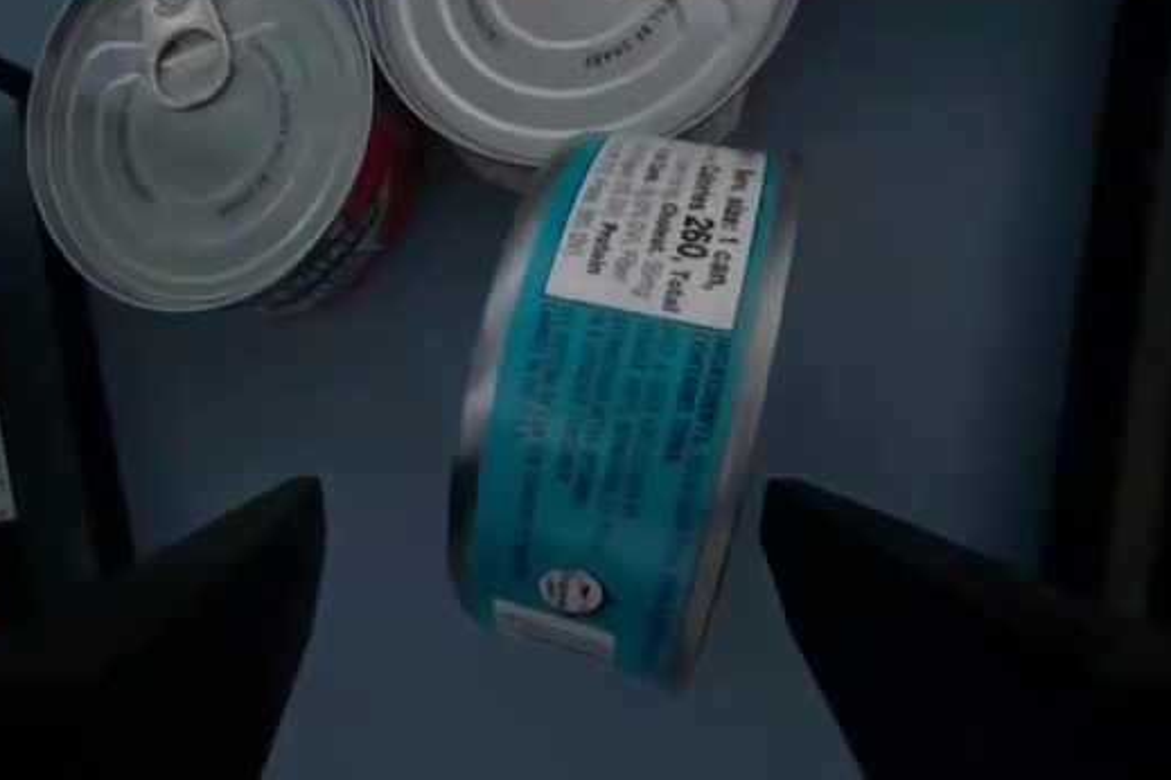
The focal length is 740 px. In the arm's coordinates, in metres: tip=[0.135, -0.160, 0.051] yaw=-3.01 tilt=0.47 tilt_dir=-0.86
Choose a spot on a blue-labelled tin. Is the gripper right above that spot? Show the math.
Blue-labelled tin: at (621, 409)
Spot straight below the gripper: (555, 501)
Error right in the picture ~ 0.011 m
Error up in the picture ~ 0.015 m
Picture right, in the arm's axes = (cos(yaw), sin(yaw)) = (cos(-3.01), sin(-3.01)) = (-0.991, -0.131)
Picture up, in the arm's axes = (-sin(yaw), cos(yaw)) = (0.131, -0.991)
Move = error right * picture right + error up * picture up = 0.011 * (-0.991, -0.131) + 0.015 * (0.131, -0.991) = (-0.009, -0.016) m
Goal = tip + move = (0.135, -0.160) + (-0.009, -0.016) = (0.126, -0.176) m
Length of the move = sqrt((-0.009)**2 + (-0.016)**2) = 0.018 m
Lined up (within 0.02 m)? 0.018 < 0.02, so yes
